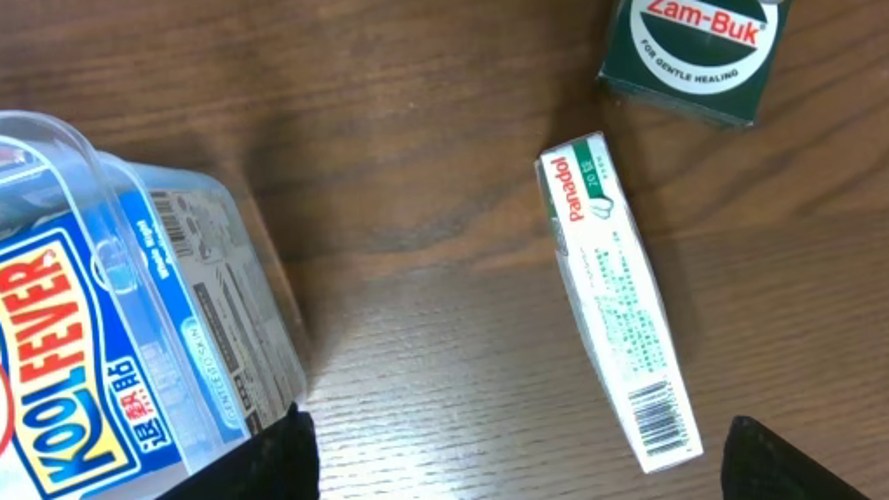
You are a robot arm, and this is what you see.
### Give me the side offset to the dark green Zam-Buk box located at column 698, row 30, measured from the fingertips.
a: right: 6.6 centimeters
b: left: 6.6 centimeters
a

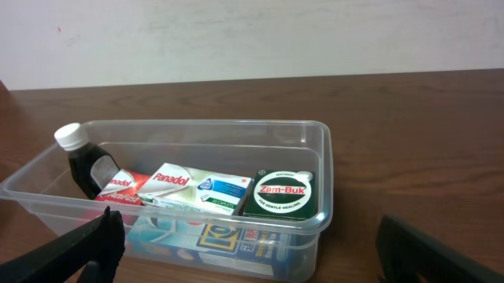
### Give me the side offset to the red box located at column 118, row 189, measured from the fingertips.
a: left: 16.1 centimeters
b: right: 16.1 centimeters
a

